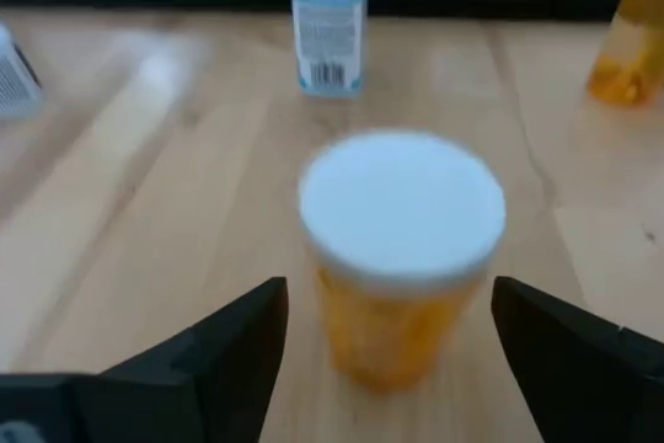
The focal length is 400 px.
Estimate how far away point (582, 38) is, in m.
0.296
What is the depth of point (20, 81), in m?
0.214
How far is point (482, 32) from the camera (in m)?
0.302
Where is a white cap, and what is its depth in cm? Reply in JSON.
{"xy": [421, 222], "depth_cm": 8.2}
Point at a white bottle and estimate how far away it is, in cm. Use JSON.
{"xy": [320, 49], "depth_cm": 21.2}
